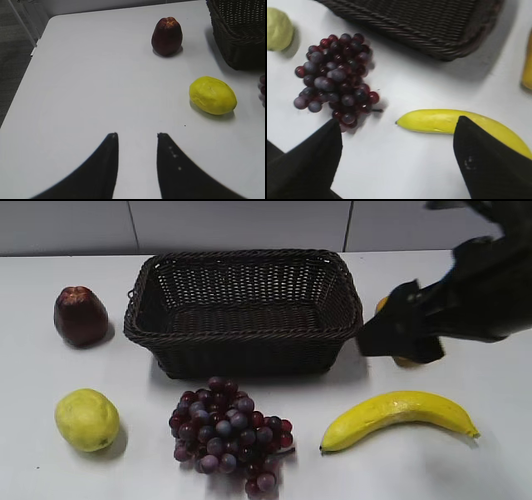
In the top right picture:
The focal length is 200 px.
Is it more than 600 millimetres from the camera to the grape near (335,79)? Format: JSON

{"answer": false}

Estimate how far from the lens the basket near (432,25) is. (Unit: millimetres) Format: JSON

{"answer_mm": 311}

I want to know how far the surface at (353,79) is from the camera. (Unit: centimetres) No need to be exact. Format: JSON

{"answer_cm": 29}

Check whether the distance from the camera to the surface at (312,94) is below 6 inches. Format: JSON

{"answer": false}

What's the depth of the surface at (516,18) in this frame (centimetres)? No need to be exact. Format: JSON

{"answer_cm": 30}

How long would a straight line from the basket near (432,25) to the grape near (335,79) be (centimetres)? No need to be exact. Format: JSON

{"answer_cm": 16}

